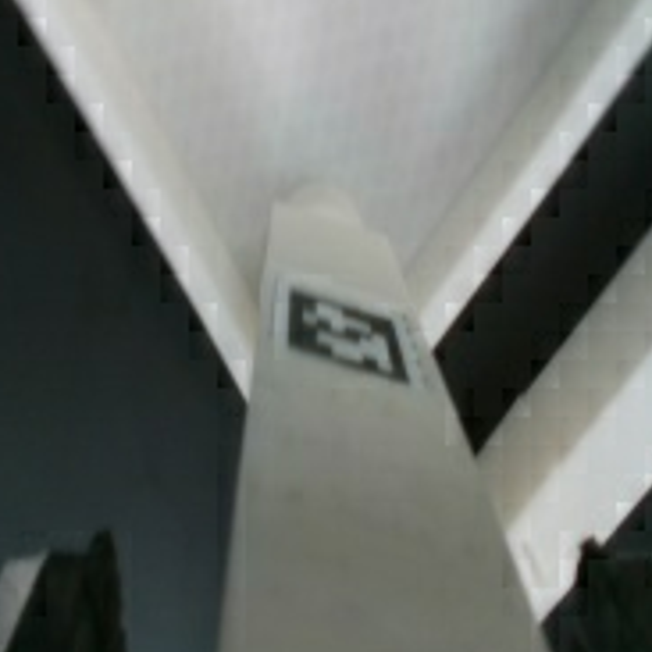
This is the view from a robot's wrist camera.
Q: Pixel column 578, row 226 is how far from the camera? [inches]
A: 7.1 in
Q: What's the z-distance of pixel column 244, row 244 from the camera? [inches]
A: 6.9 in
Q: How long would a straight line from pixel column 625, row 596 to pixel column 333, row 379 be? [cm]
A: 4.4 cm
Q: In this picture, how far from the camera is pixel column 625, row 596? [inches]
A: 3.1 in
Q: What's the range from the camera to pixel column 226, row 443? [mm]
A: 190 mm
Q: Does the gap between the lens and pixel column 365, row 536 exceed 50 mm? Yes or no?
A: Yes
